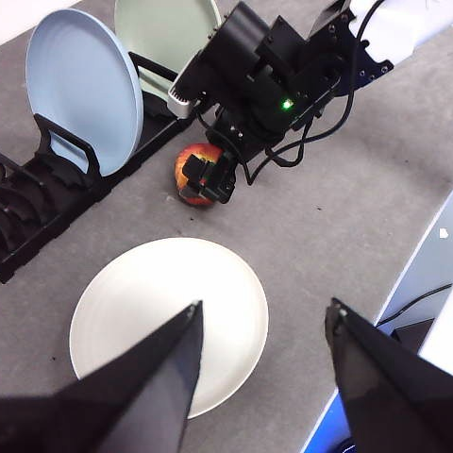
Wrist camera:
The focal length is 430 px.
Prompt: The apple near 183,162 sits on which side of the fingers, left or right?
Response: Left

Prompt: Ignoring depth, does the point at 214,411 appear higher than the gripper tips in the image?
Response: No

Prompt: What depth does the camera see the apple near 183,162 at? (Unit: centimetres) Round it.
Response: About 52 cm

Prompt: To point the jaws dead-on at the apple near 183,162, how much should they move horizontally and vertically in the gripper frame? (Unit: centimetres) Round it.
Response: Left: 10 cm, down: 4 cm

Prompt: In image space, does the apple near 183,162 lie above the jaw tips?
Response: Yes

